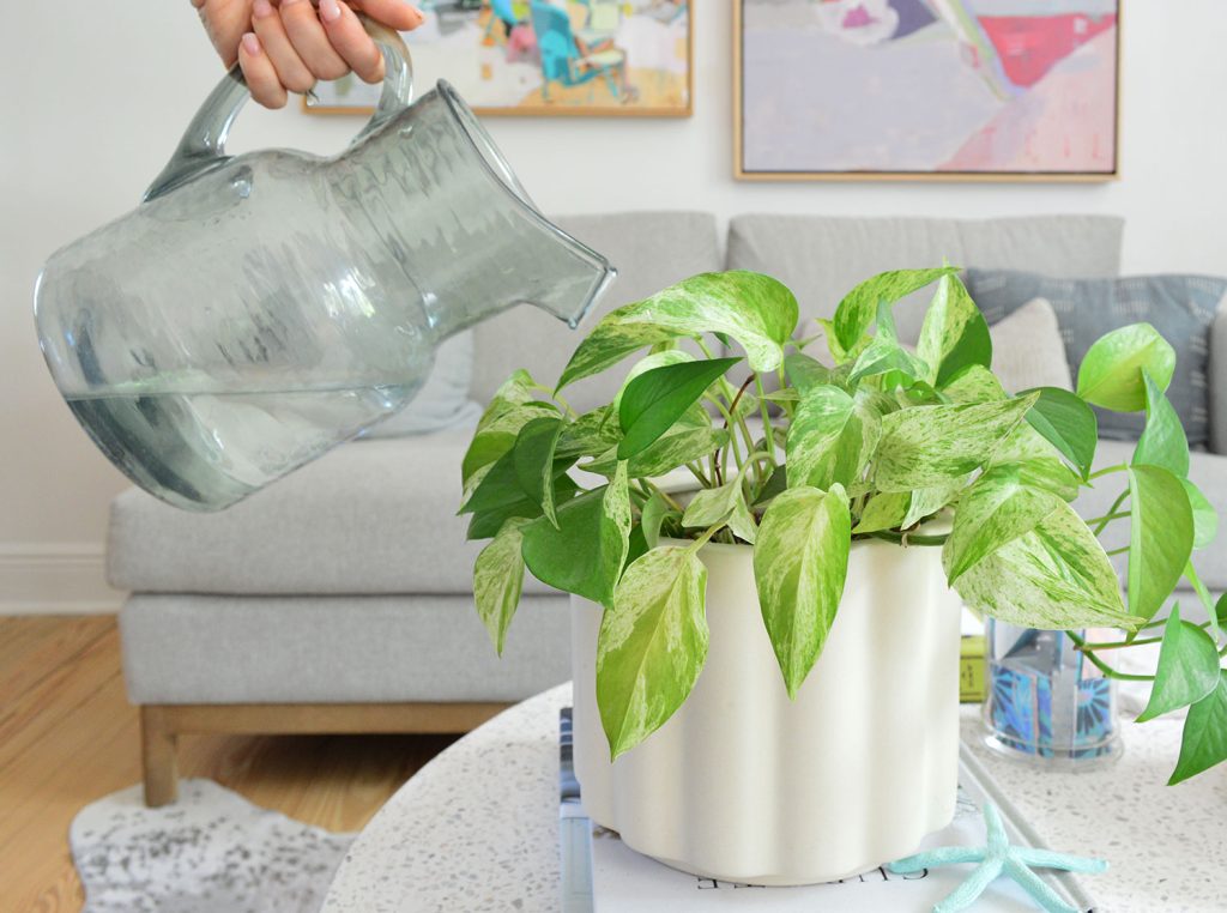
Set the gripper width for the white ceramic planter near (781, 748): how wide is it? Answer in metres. 0.205
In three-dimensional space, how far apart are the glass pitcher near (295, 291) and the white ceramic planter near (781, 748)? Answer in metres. 0.340
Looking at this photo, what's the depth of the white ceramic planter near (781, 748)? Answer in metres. 0.969
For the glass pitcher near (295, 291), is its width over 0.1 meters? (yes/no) yes
